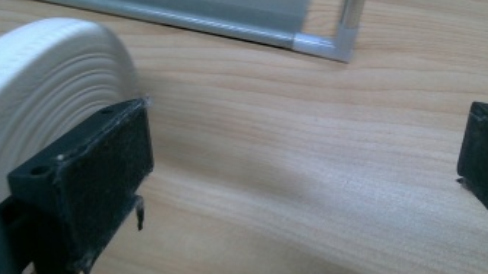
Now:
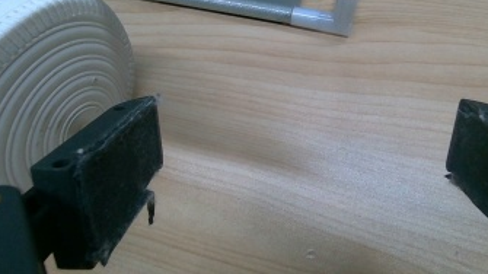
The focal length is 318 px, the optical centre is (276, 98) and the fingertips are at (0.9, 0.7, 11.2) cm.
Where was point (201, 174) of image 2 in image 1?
[204, 202]
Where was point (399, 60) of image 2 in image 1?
[399, 87]
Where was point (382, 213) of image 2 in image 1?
[383, 243]
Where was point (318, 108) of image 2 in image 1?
[319, 135]
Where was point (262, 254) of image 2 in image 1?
out of view
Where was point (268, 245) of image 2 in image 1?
out of view
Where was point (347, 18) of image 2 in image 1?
[348, 45]
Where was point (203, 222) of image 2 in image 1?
[206, 251]
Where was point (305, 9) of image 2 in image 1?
[306, 35]
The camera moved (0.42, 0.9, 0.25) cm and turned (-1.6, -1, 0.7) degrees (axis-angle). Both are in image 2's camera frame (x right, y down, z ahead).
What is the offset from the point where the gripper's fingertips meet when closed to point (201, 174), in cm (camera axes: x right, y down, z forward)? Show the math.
In image 1: (204, 202)
Lens distortion: small
With the camera's turn undone = (204, 202) rotated by (1.6, 1, -0.7) degrees = (212, 193)
Disparity in y = 193 − 174 = 19 px
Pixels from centre = 193 − 98 = 95 px
Depth = (focal length × move down − pixels from centre × move ahead) ÷ disparity = (318 × 0.9 − 95 × 0.25) ÷ 19 = (286.2 − 23.75) ÷ 19 = 262.45 ÷ 19 = 13.8 cm
Right of the camera = (x − centre x) × depth ÷ focal length = (201 − 276) × 13.8 ÷ 318 = -3.3 cm
Down from the camera = (y − centre y) × depth ÷ focal length = (174 − 98) × 13.8 ÷ 318 = 3.3 cm
Offset = (right, down, depth) − fingertips = (-3.3, 3.3, 13.8) − (0.9, 0.7, 11.2) = (-4.2, 2.6, 2.6) cm
Between the fingers? no
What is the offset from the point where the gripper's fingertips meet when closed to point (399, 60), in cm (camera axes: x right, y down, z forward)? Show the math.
In image 1: (399, 87)
Lens distortion: small
With the camera's turn undone = (399, 87) rotated by (1.6, 1, -0.7) degrees = (405, 76)
Disparity in y = 76 − 60 = 16 px
Pixels from centre = 76 − 98 = -22 px
Depth = (focal length × move down − pixels from centre × move ahead) ÷ disparity = (318 × 0.9 − (-22) × 0.25) ÷ 16 = (286.2 − (-5.5)) ÷ 16 = 291.7 ÷ 16 = 18.2 cm
Right of the camera = (x − centre x) × depth ÷ focal length = (399 − 276) × 18.2 ÷ 318 = 7.0 cm
Down from the camera = (y − centre y) × depth ÷ focal length = (60 − 98) × 18.2 ÷ 318 = -2.2 cm
Offset = (right, down, depth) − fingertips = (7.0, -2.2, 18.2) − (0.9, 0.7, 11.2) = (6.1, -2.9, 7.0) cm
Between the fingers? no
